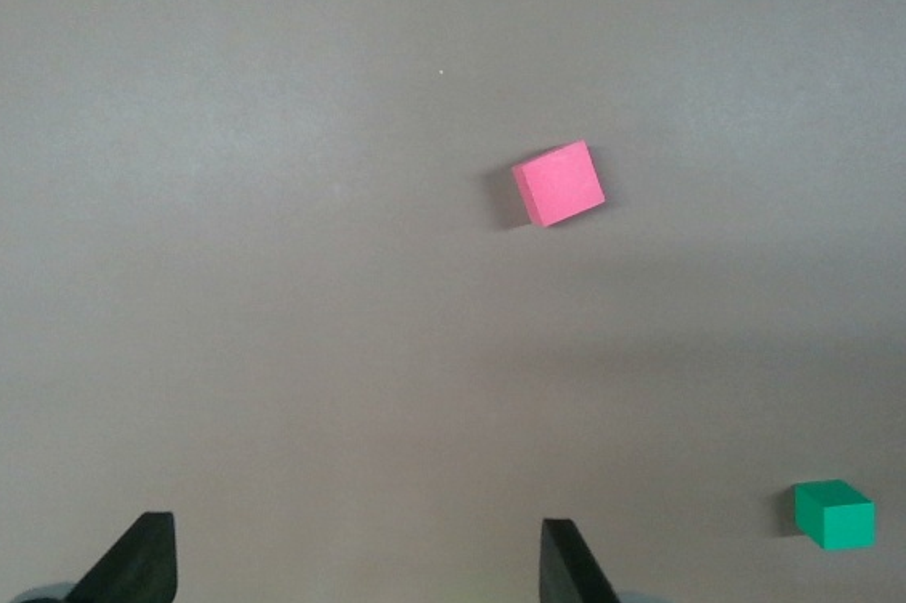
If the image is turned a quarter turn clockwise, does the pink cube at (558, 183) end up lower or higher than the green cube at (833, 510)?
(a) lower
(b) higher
b
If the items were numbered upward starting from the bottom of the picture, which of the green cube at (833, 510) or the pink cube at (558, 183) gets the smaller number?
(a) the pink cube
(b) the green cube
b
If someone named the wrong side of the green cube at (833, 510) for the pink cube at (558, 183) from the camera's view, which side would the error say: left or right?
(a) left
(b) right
b
